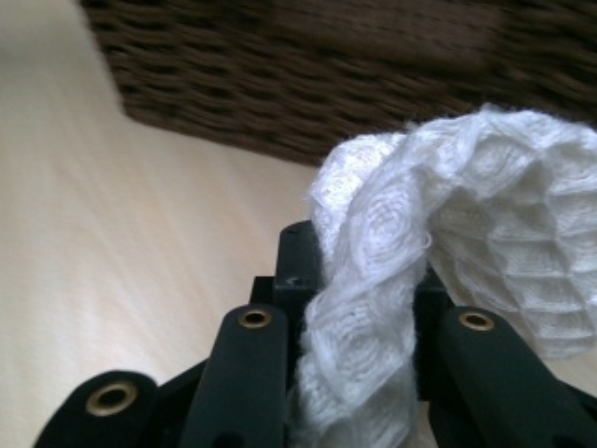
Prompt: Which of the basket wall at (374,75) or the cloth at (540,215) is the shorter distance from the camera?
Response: The cloth.

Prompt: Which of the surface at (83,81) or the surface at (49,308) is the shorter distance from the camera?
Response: The surface at (49,308).

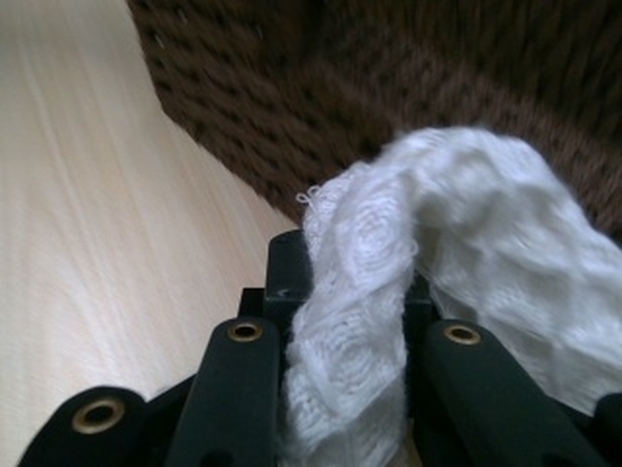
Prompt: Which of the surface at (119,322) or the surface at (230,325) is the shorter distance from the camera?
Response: The surface at (230,325).

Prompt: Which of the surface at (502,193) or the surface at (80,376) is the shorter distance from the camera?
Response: The surface at (502,193).

